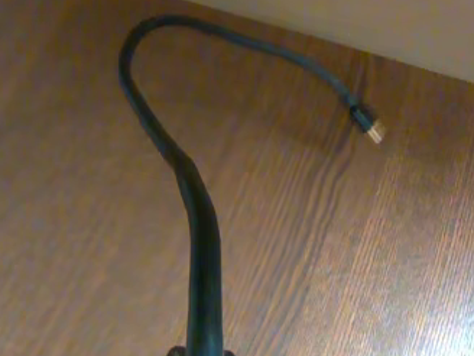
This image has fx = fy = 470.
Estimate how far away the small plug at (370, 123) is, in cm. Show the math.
True size ≈ 3.5 cm
Opposite edges: (352, 105), (384, 137)
Size in the image = √((384 − 352)² + (137 − 105)²) = 45 px
Depth = focal length × true size / size in the image = 470 × 3.5 / 45 = 36.6 cm
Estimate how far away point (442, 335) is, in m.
0.299
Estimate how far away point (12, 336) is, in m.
0.308
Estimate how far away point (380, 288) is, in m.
0.312
